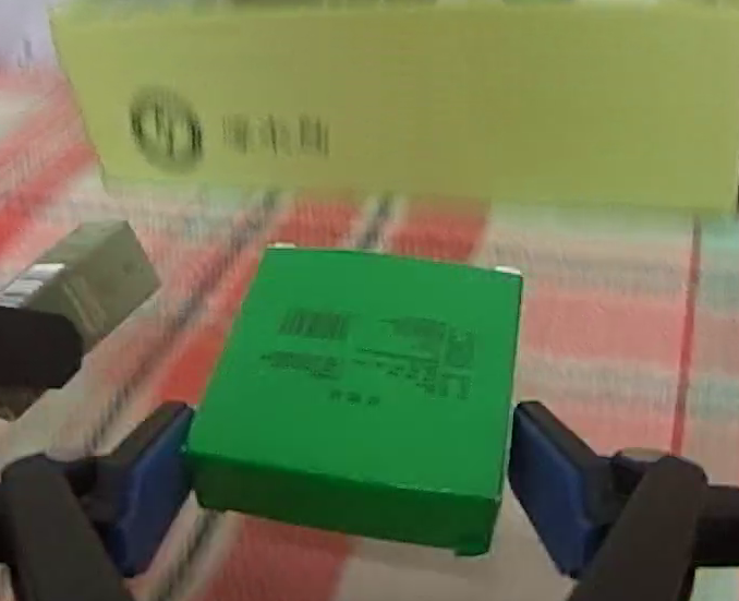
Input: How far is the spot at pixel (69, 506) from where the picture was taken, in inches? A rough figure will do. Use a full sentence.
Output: Seen from the camera, the spot at pixel (69, 506) lies at a depth of 3 in.
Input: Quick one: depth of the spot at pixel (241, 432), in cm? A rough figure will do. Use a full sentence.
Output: In camera coordinates, the spot at pixel (241, 432) has a depth of 13 cm.
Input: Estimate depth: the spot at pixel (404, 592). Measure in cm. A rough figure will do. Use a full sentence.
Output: Relative to the camera, the spot at pixel (404, 592) sits at a depth of 19 cm.
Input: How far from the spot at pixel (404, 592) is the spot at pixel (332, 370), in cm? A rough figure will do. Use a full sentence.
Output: The distance of the spot at pixel (332, 370) from the spot at pixel (404, 592) is about 8 cm.
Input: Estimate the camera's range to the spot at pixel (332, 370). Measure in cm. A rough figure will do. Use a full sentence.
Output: Measured from the camera, the spot at pixel (332, 370) is 14 cm away.
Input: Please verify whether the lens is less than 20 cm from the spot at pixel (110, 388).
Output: No
